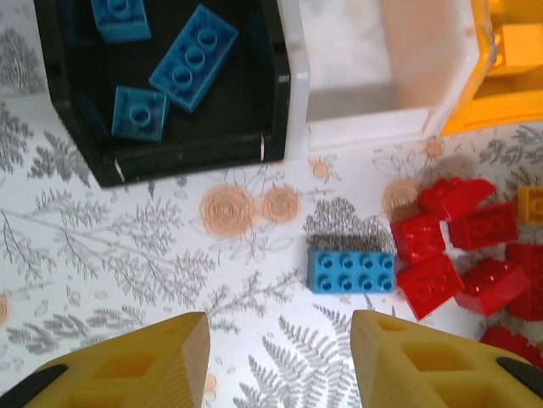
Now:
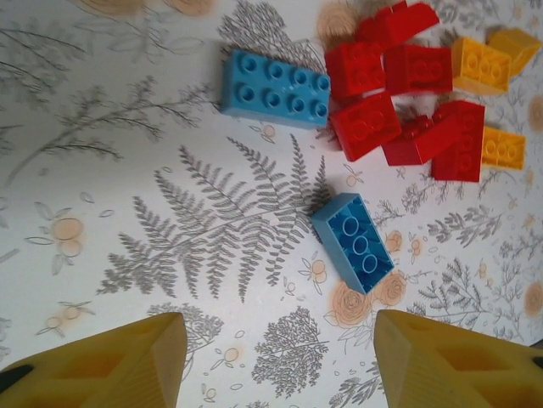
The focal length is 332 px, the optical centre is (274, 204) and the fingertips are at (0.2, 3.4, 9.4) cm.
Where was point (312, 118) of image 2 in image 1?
[380, 289]
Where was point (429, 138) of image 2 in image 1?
[495, 293]
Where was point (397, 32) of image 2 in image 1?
[453, 208]
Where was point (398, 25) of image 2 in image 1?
[454, 202]
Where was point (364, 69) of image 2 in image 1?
[424, 241]
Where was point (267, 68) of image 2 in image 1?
[341, 261]
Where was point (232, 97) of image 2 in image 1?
[316, 285]
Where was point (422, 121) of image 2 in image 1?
[487, 274]
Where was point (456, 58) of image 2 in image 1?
[522, 206]
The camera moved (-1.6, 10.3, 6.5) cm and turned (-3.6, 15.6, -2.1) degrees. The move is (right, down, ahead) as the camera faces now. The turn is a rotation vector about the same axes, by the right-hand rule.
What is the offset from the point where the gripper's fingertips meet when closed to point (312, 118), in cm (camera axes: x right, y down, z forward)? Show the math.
Same point in image 1: (380, 289)
Lens distortion: small
Without the rotation = (380, 289) rotated by (3.6, -15.6, 2.1) degrees = (283, 266)
Parallax in y = 266 − 118 = 148 px
Pixels from centre = 266 − 204 = 62 px
Depth = (focal length × move down − pixels from centre × move ahead) / parallax = (332 × 10.3 − 62 × 6.5) / 148 = (3419.6 − 403) / 148 = 3016.6 / 148 = 20.4 cm
Right of the camera = (x − centre x) × depth / focal length = (312 − 274) × 20.4 / 332 = 2.3 cm
Down from the camera = (y − centre y) × depth / focal length = (118 − 204) × 20.4 / 332 = -5.3 cm
Offset = (right, down, depth) − fingertips = (2.3, -5.3, 20.4) − (0.2, 3.4, 9.4) = (2.1, -8.7, 11.0) cm
Between the fingers? no
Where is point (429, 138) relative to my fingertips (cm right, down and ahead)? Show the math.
Same point in image 1: (495, 293)
Lens distortion: small
Without the rotation = (495, 293) rotated by (3.6, -15.6, 2.1) degrees = (378, 267)
Parallax in y = 267 − 138 = 129 px
Pixels from centre = 267 − 204 = 63 px
Depth = (focal length × move down − pixels from centre × move ahead) / parallax = (332 × 10.3 − 63 × 6.5) / 129 = (3419.6 − 409.5) / 129 = 3010.1 / 129 = 23.3 cm
Right of the camera = (x − centre x) × depth / focal length = (429 − 274) × 23.3 / 332 = 10.9 cm
Down from the camera = (y − centre y) × depth / focal length = (138 − 204) × 23.3 / 332 = -4.6 cm
Offset = (right, down, depth) − fingertips = (10.9, -4.6, 23.3) − (0.2, 3.4, 9.4) = (10.7, -8.0, 13.9) cm
Between the fingers? no
